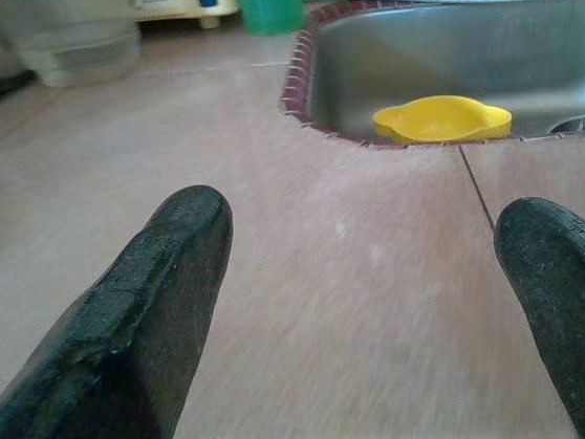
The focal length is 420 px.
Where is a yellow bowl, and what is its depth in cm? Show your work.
Position in the image: (441, 118)
Endpoints: (374, 123), (509, 113)
Span in the image = sqrt((509 - 374)^2 + (123 - 113)^2) = 135 px
Actual span: about 14.0 cm
Depth = focal length * actual span / span in the image = 420 * 14.0 / 135 = 43.6 cm
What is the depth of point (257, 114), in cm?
27.0
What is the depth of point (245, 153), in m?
0.232
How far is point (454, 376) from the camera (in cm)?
12.4
